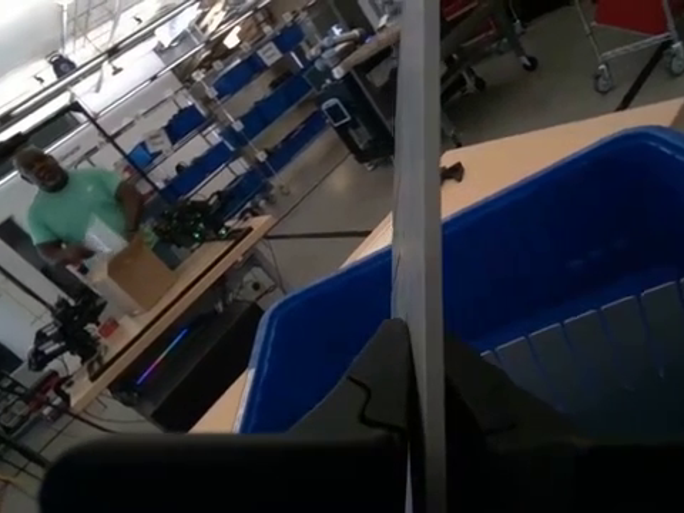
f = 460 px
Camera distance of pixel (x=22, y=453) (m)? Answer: ~2.198 metres.
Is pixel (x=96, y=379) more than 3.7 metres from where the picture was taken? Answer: No.
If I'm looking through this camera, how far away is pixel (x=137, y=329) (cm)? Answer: ~222.3 centimetres.
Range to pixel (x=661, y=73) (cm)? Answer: ~246.9 centimetres.
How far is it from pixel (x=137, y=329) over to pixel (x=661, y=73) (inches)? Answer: ~122.0 inches.
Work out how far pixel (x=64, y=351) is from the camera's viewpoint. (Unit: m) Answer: ~2.279 metres.
